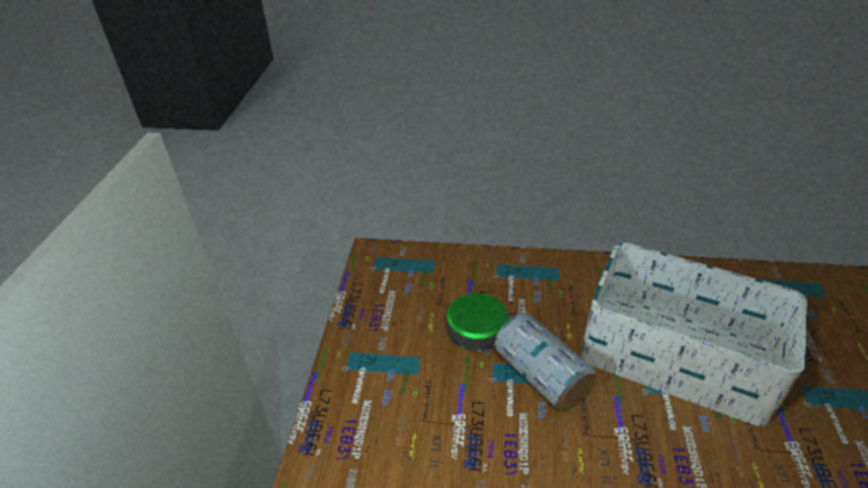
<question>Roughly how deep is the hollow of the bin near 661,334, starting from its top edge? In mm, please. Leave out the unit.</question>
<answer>100</answer>
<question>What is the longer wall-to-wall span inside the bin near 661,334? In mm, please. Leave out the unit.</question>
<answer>226</answer>
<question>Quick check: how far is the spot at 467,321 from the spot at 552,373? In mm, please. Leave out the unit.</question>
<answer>145</answer>
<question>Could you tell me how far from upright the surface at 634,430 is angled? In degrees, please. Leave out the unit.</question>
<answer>90</answer>
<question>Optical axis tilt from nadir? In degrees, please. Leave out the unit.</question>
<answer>49</answer>
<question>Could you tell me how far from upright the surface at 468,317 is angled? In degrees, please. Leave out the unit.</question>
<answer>90</answer>
